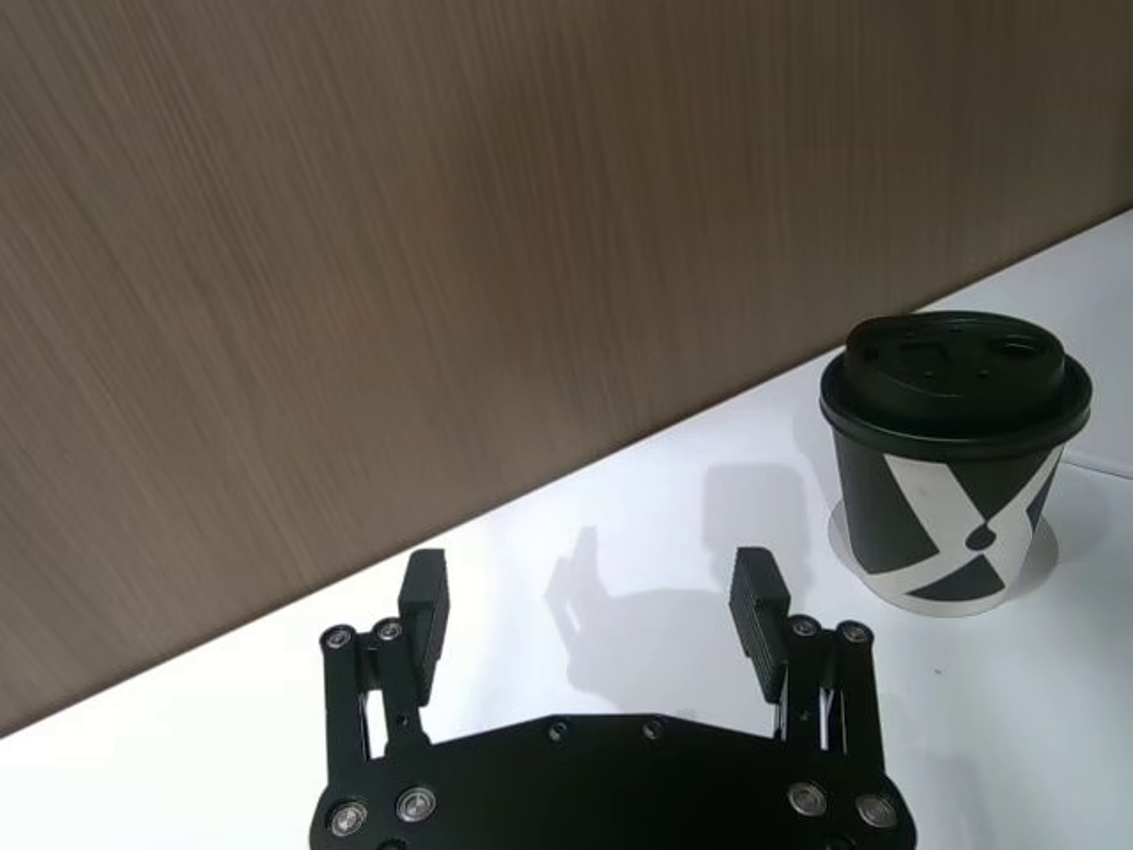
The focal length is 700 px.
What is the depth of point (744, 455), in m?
0.406
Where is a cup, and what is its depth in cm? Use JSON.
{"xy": [955, 461], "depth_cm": 22.6}
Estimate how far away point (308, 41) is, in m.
0.286
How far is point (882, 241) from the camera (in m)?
0.485
